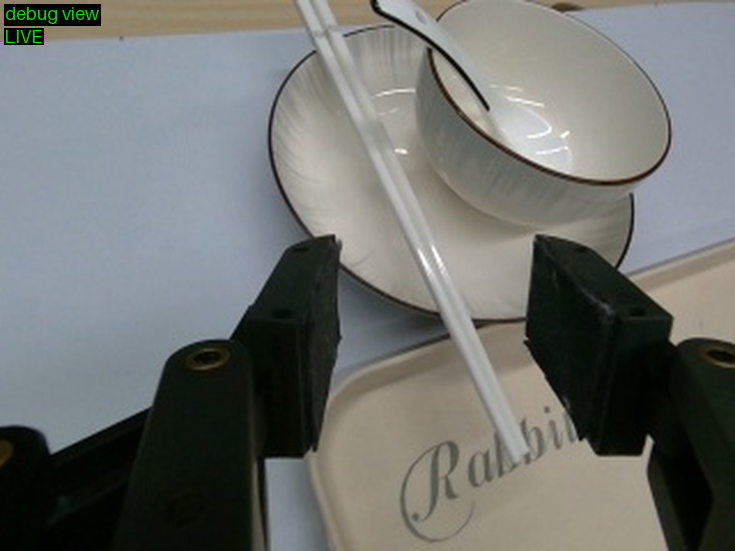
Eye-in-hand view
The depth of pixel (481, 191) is 204 mm.
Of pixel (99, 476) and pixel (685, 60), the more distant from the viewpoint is pixel (685, 60).
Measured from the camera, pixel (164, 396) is 67 mm away.
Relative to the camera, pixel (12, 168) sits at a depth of 227 mm.
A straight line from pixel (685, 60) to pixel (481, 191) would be 293 mm long.
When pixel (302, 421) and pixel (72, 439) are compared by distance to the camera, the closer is pixel (302, 421).
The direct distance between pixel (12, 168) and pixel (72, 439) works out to 125 mm.
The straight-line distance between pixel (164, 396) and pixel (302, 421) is 24 mm.
